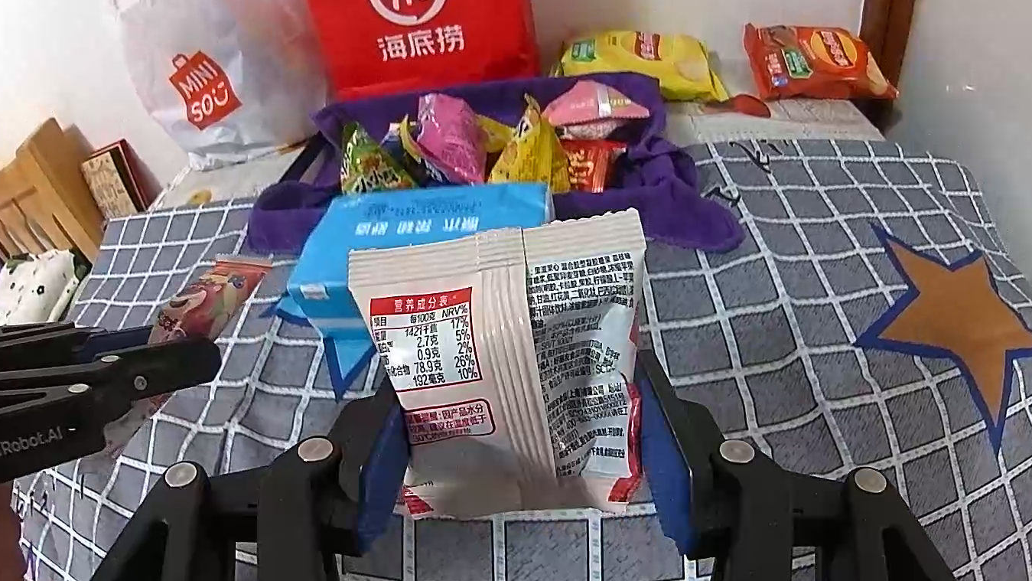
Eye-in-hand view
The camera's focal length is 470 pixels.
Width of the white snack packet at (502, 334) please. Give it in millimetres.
My estimate is 53 millimetres.
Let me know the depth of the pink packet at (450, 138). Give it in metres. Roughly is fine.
Roughly 0.36 metres.
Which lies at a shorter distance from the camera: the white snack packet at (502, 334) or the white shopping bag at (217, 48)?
The closer one is the white snack packet.
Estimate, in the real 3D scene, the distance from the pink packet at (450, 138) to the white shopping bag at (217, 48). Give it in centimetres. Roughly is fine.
Around 31 centimetres, point to point.
